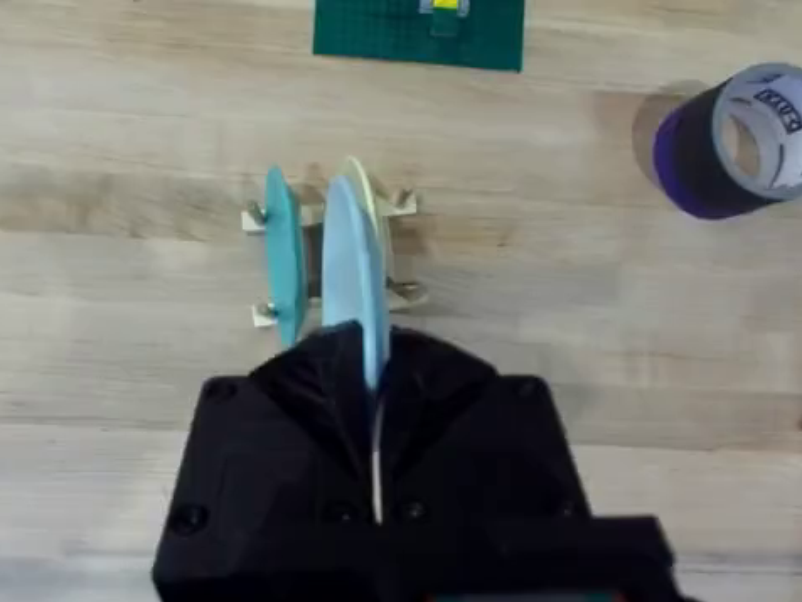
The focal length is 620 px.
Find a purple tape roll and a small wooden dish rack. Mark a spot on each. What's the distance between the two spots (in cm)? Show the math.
Purple tape roll: at (748, 137), depth ≈ 48.3 cm
Small wooden dish rack: at (401, 204), depth ≈ 45.2 cm
Gap across the image ≈ 28.0 cm
Depth gap = 48.3 - 45.2 = 3.1 cm
Distance = √(gap across the image² + depth gap²) = √(28.0² + 3.1²) = 28.2 cm
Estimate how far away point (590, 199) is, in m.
0.475
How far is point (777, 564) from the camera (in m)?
0.471
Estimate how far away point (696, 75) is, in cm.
48.8
